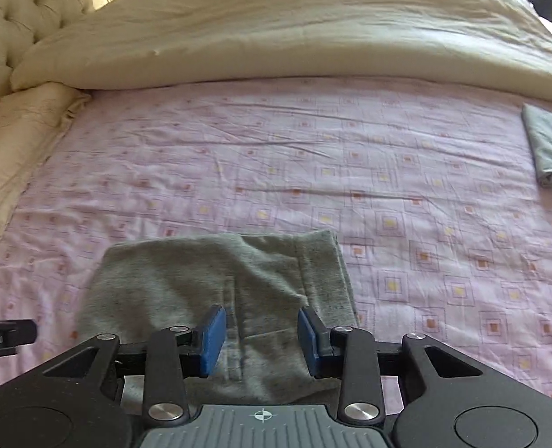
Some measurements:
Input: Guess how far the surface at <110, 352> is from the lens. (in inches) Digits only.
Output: 3.0
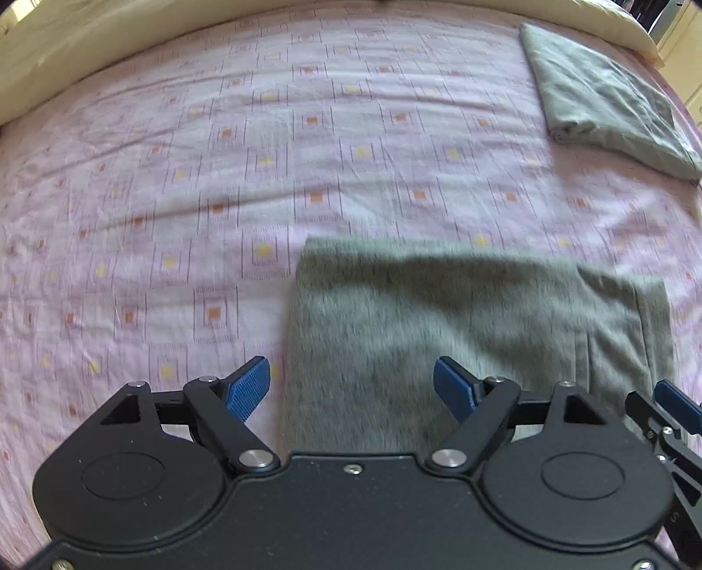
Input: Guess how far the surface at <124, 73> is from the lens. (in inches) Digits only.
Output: 12.3
